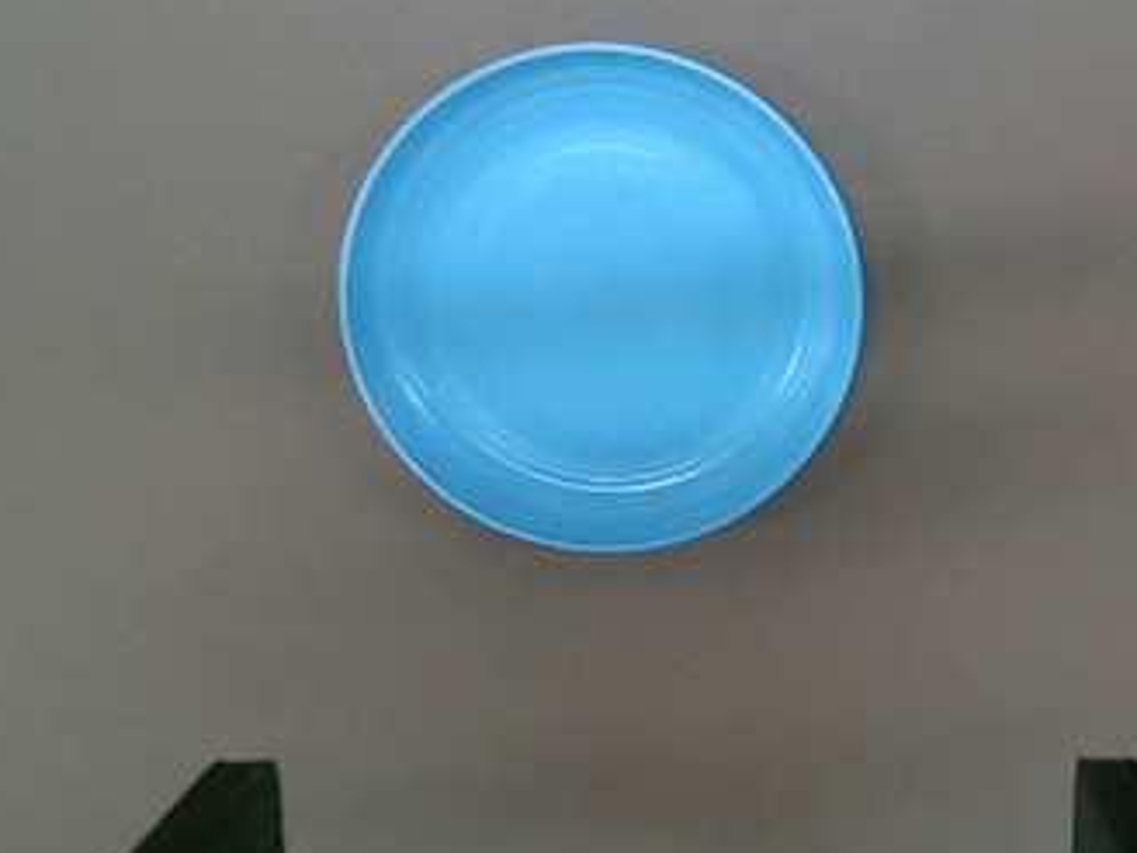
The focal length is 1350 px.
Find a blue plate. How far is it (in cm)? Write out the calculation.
Pixel: (597, 261)
Edge pixels: (341, 298), (861, 298)
Apparent size = 861 - 341 = 520 px
Actual size ~ 19.8 cm
Distance from the camera = focal length * actual size / apparent size = 1350 * 19.8 / 520 = 51.4 cm
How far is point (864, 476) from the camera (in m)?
0.552
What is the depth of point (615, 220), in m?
0.524
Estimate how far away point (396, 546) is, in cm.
55.4
